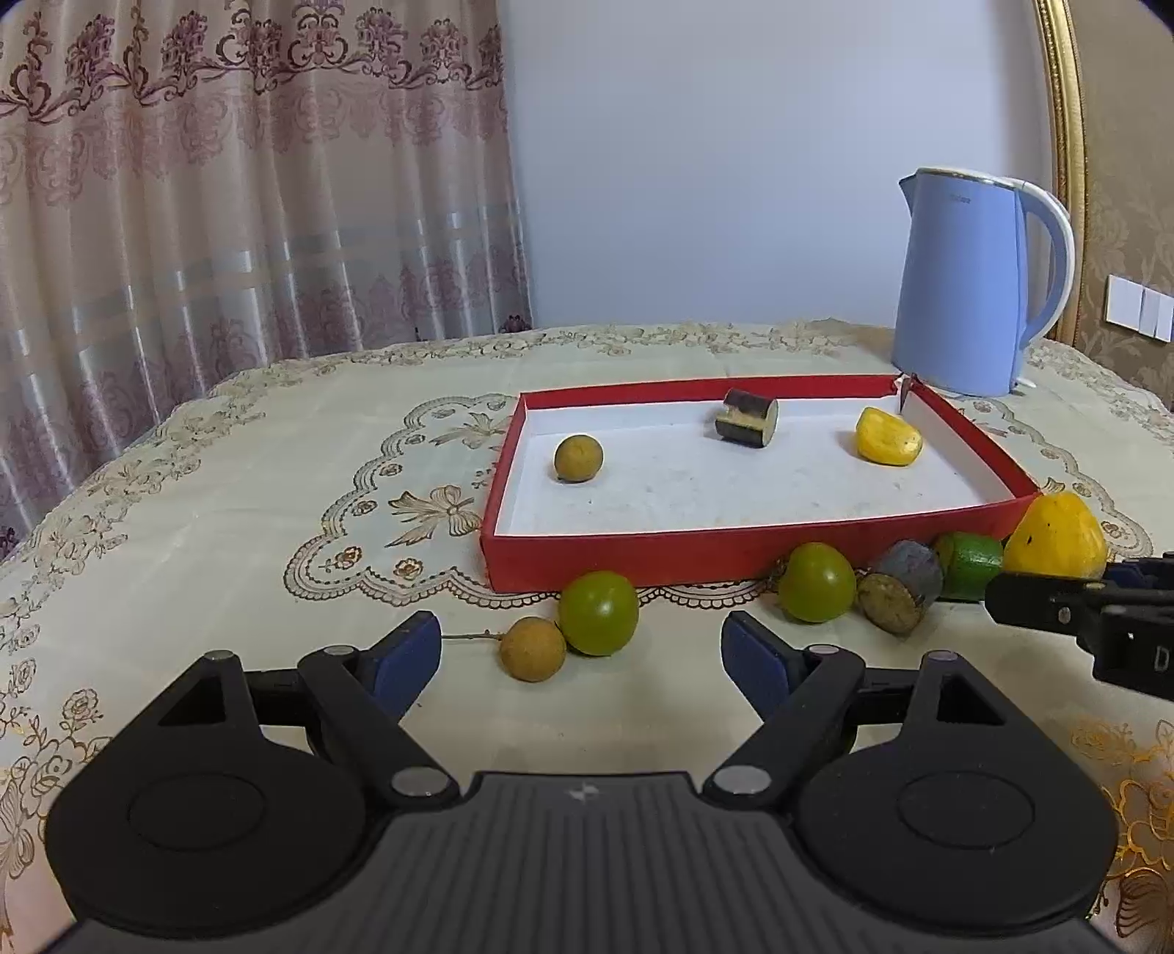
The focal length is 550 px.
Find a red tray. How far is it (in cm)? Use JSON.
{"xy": [624, 558], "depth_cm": 24.8}
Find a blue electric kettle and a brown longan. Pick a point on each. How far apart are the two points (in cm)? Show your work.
Blue electric kettle: pixel (969, 287), depth ≈ 41.8 cm
Brown longan: pixel (578, 457), depth ≈ 33.6 cm
Gap across the image ≈ 42.6 cm
Depth gap = 41.8 - 33.6 = 8.2 cm
Total distance = sqrt(gap across the image^2 + depth gap^2) = sqrt(42.6^2 + 8.2^2) = 43.4 cm
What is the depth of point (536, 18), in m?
0.99
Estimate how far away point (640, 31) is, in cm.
94.9
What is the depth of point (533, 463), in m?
0.37
